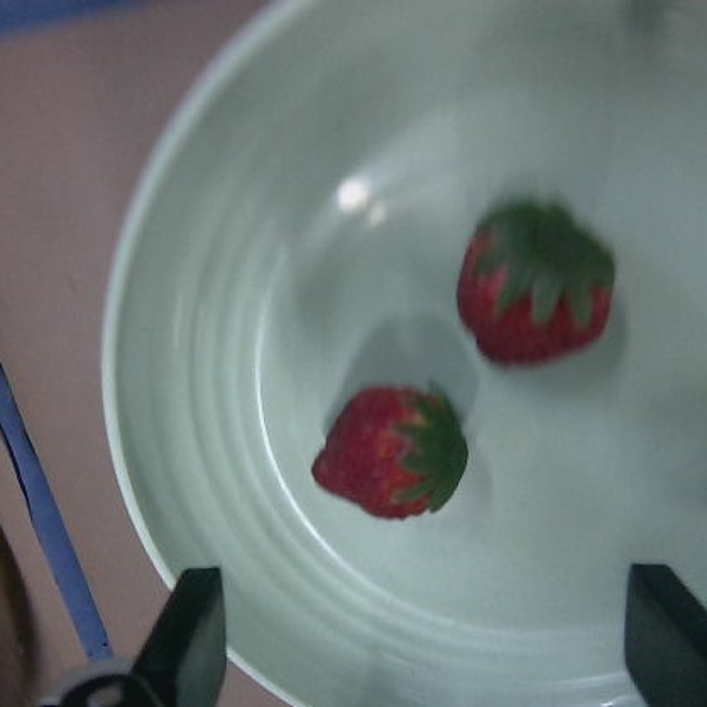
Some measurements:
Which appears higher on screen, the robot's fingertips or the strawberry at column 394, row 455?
the strawberry at column 394, row 455
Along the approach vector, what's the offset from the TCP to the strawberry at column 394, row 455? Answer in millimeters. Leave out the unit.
25
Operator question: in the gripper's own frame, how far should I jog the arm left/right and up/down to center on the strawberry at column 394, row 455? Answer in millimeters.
6 left; 22 up
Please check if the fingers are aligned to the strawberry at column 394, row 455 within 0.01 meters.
no
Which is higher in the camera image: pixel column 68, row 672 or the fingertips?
the fingertips
